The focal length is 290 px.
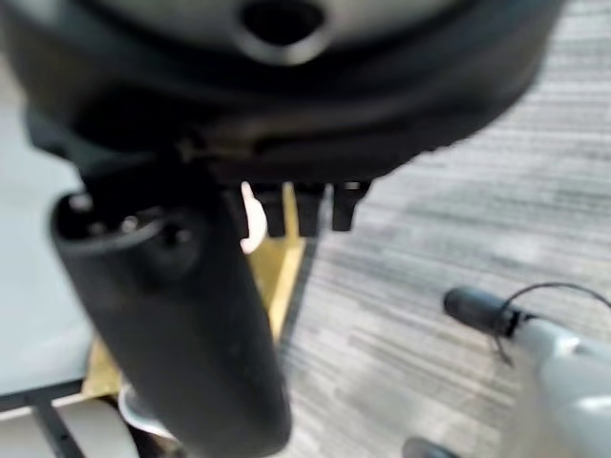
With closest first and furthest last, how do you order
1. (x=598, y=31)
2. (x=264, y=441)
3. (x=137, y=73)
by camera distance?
1. (x=137, y=73)
2. (x=264, y=441)
3. (x=598, y=31)

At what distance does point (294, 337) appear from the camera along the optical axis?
729mm

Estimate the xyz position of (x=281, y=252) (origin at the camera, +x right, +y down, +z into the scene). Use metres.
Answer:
(-0.050, 0.029, 0.631)

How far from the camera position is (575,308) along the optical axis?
0.447 meters

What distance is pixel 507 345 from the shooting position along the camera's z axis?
1.599ft

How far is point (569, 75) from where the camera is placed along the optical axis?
47.0 centimetres

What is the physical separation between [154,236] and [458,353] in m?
0.601

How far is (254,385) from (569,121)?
0.636 meters

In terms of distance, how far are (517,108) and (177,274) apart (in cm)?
64.7

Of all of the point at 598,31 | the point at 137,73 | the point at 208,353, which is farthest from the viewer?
the point at 598,31

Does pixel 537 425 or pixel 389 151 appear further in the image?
pixel 537 425

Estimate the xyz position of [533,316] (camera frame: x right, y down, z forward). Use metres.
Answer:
(0.374, 0.126, 0.470)

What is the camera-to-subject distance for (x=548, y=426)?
164 mm

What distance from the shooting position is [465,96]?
49 mm

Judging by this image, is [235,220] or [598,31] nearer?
[235,220]

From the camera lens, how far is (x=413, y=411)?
559 mm

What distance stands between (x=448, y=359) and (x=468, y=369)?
0.113ft

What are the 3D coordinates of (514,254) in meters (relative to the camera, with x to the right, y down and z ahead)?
(0.362, 0.026, 0.497)

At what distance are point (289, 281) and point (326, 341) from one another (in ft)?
0.596

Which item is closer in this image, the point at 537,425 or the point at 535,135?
the point at 537,425

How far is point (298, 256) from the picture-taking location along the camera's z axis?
0.619 meters

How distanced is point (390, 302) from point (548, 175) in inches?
13.89

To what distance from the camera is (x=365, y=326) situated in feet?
2.062
